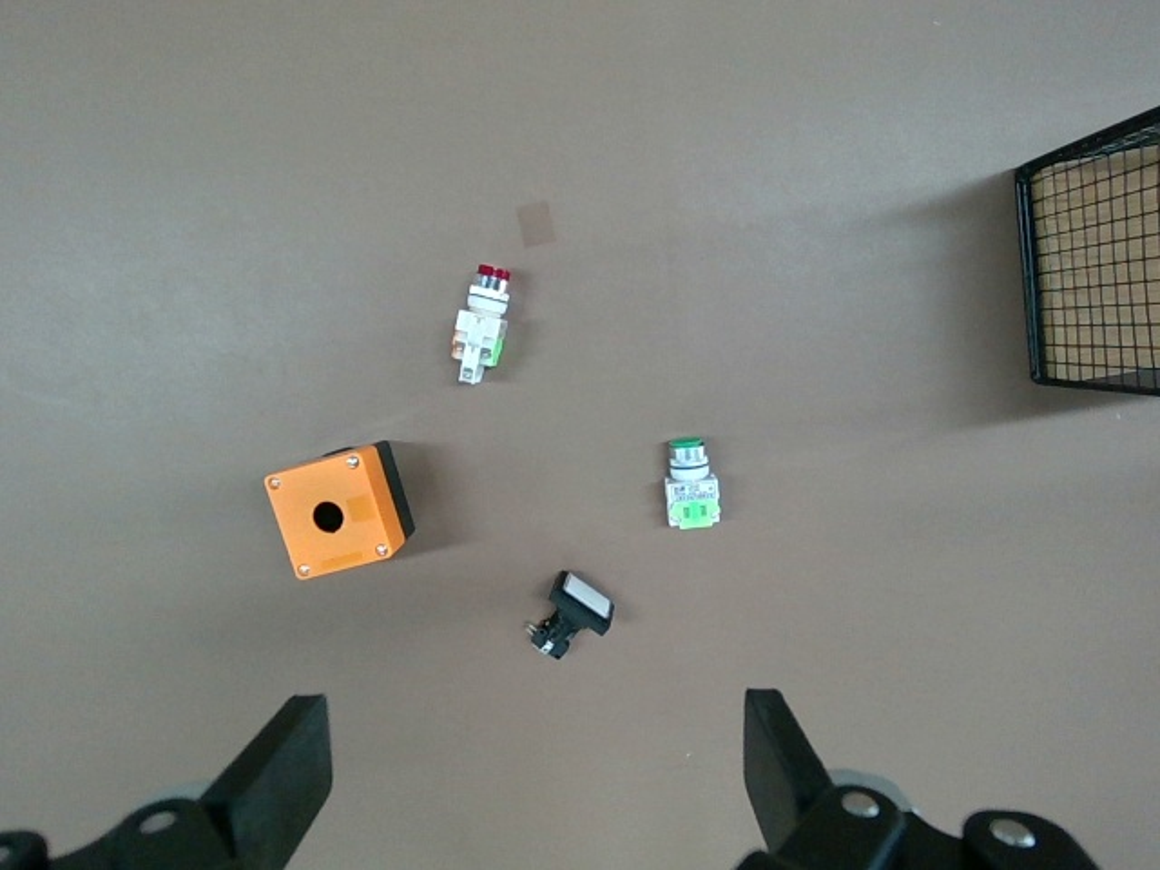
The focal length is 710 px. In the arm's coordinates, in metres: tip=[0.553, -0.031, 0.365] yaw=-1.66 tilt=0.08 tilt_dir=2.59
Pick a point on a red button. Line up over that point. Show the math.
Red button: at (484, 327)
Spot straight below the gripper: (589, 448)
Offset right in the picture ≈ -0.069 m
Offset up in the picture ≈ 0.091 m
Picture right, in the arm's axes = (cos(yaw), sin(yaw)) = (cos(-1.66), sin(-1.66)) = (-0.089, -0.996)
Picture up, in the arm's axes = (-sin(yaw), cos(yaw)) = (0.996, -0.089)
Move = offset right × picture right + offset up × picture up = -0.069 × (-0.089, -0.996) + 0.091 × (0.996, -0.089) = (0.097, 0.061) m
Goal = tip + move = (0.553, -0.031) + (0.097, 0.061) = (0.650, 0.030) m
Distance to move = √(0.097² + 0.061²) = 0.115 m
Lined up before moving (within 0.02 m)? 0.115 ≥ 0.02, so no
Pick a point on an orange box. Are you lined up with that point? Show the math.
Orange box: at (339, 510)
Spot straight below the gripper: (589, 448)
Offset right in the picture ≈ -0.170 m
Offset up in the picture ≈ -0.031 m
Picture right, in the arm's axes = (cos(yaw), sin(yaw)) = (cos(-1.66), sin(-1.66)) = (-0.089, -0.996)
Picture up, in the arm's axes = (-sin(yaw), cos(yaw)) = (0.996, -0.089)
Move = offset right × picture right + offset up × picture up = -0.170 × (-0.089, -0.996) + (-0.031) × (0.996, -0.089) = (-0.016, 0.172) m
Goal = tip + move = (0.553, -0.031) + (-0.016, 0.172) = (0.537, 0.141) m
Distance to move = √((-0.016)² + 0.172²) = 0.173 m
Lined up (within 0.02 m)? 0.173 ≥ 0.02, so no
